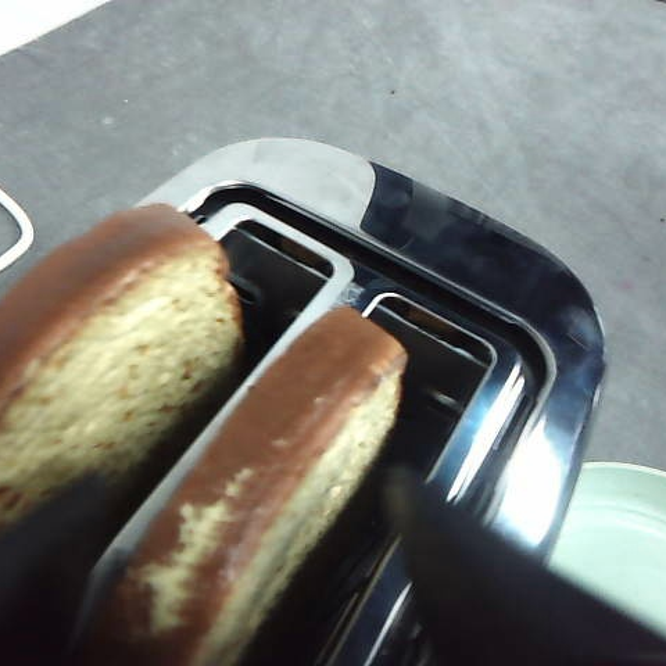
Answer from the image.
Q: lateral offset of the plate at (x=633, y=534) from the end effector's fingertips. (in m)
0.210 metres right
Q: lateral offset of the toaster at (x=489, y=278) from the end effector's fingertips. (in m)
0.074 metres right
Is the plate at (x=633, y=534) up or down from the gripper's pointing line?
Down
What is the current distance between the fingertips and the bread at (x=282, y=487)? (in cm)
1.6 centimetres
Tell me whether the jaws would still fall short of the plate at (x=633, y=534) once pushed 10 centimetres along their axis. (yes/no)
Yes
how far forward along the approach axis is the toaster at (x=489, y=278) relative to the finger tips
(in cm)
8.7 centimetres
